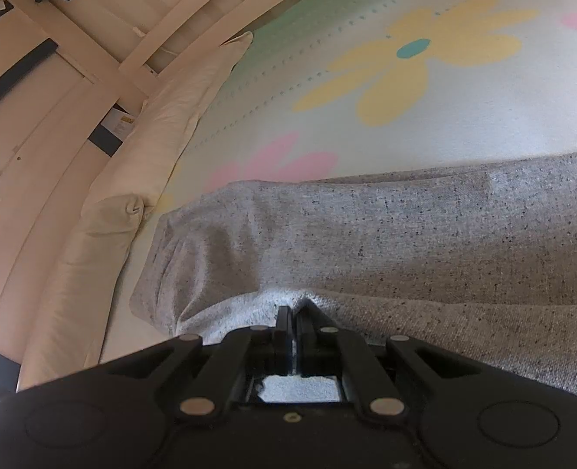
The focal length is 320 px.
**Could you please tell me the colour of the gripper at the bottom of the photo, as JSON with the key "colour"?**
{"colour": "black"}

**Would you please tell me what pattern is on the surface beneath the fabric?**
It has a pattern of large flowers, along with dotted lines.

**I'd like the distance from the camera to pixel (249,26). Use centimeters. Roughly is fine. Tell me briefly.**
93 centimetres from the camera.

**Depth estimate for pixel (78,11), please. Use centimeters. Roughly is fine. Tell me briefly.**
84 centimetres.

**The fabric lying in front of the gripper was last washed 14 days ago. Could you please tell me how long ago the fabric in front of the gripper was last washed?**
It was last washed 14 days ago.

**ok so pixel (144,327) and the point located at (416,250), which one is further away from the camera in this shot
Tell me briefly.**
Pixel (144,327).

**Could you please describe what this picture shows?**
A black robotic gripper is positioned over a piece of grey fabric lying on a flower-patterned surface, with a padded cream edge and wooden slats at the left.

